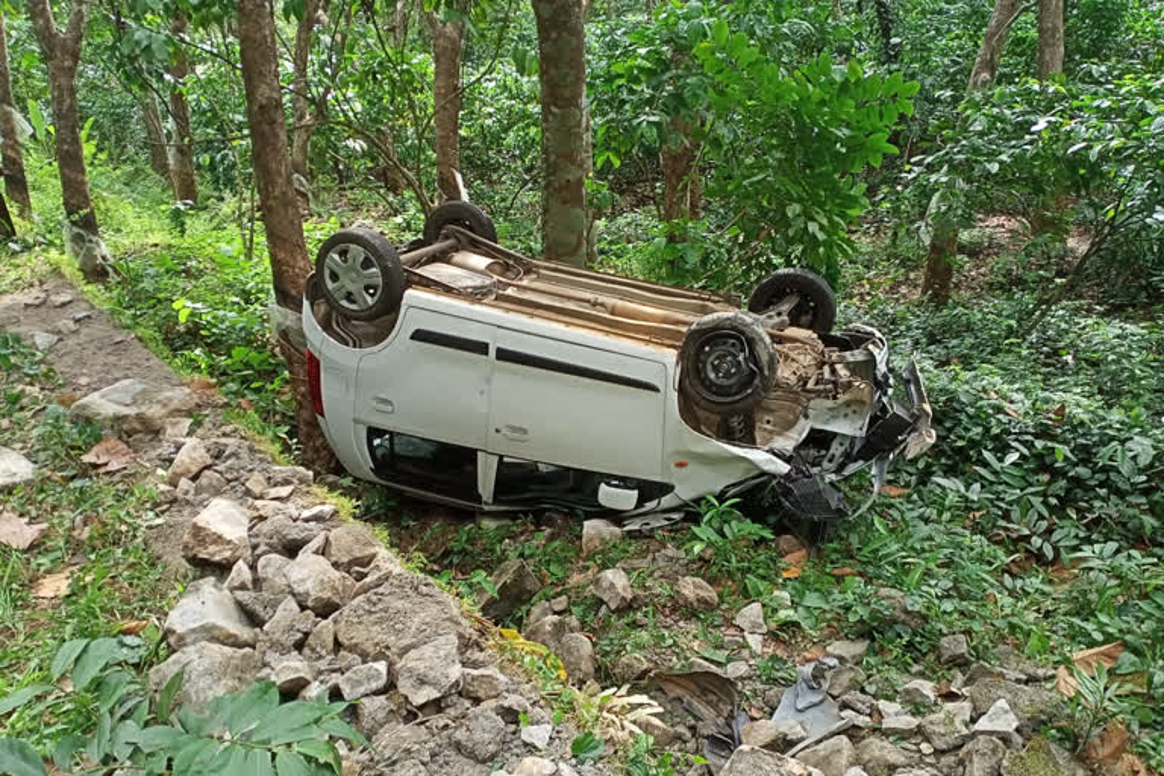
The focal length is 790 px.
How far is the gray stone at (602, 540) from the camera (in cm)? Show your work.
Endpoints: (582, 535), (623, 535)
Actual size ≈ 25.2 cm
Size in the image = 623 - 582 = 41 px
Distance from the camera = focal length × actual size / size in the image = 790 × 25.2 / 41 = 485.6 cm
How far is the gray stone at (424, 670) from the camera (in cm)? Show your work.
Endpoints: (396, 688), (460, 657)
Actual size ≈ 25.6 cm
Size in the image = √((460 - 396)² + (688 - 657)²) = 71 px
Distance from the camera = focal length × actual size / size in the image = 790 × 25.6 / 71 = 284.8 cm
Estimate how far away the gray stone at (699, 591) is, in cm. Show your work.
Endpoints: (676, 594), (717, 594)
Actual size ≈ 22.8 cm
Size in the image = 717 - 676 = 41 px
Distance from the camera = focal length × actual size / size in the image = 790 × 22.8 / 41 = 439.3 cm
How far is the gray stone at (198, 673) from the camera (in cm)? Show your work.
Endpoints: (152, 688), (254, 650)
Actual size ≈ 37.6 cm
Size in the image = √((254 - 152)² + (688 - 650)²) = 109 px
Distance from the camera = focal length × actual size / size in the image = 790 × 37.6 / 109 = 272.5 cm
